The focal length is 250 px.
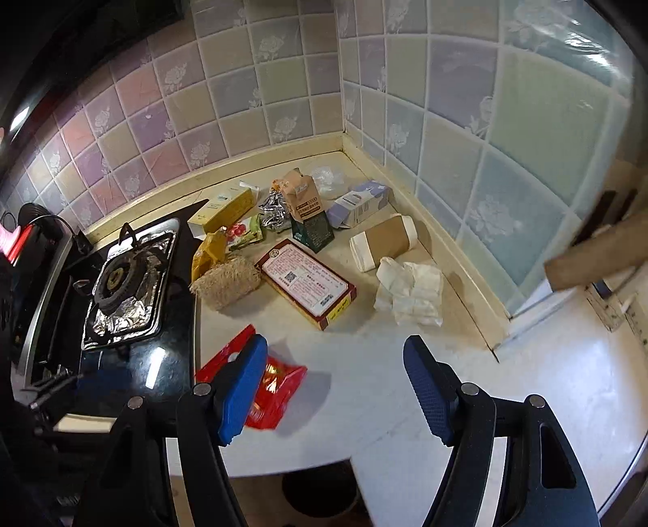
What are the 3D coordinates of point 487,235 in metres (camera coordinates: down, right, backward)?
(-0.045, 0.161, -0.217)

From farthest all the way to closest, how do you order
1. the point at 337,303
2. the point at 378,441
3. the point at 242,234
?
1. the point at 242,234
2. the point at 337,303
3. the point at 378,441

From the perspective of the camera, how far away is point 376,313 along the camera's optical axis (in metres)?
0.266

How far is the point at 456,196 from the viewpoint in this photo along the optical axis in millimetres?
245

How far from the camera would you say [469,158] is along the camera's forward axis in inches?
7.95

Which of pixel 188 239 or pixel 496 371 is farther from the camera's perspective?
pixel 188 239

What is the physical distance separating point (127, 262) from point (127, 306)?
3.85 inches

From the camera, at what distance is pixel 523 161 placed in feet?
0.460

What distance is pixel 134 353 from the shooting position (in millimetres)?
246

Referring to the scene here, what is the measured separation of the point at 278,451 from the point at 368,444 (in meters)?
0.083

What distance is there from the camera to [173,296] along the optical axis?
0.980 feet

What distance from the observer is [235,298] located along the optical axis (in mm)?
286

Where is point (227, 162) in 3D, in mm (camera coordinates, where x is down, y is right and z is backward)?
(-265, -237, -482)

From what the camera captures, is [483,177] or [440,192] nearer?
[483,177]

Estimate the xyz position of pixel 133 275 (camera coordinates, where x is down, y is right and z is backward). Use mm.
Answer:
(-6, -325, -311)

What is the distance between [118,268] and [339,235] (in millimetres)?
381

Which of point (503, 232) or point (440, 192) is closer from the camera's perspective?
point (503, 232)

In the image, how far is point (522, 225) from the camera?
167 mm

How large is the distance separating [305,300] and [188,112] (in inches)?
18.71

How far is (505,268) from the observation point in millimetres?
203

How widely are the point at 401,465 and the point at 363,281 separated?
20.7cm

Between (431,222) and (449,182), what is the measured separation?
65mm

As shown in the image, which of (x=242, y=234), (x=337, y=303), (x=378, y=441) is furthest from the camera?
(x=242, y=234)
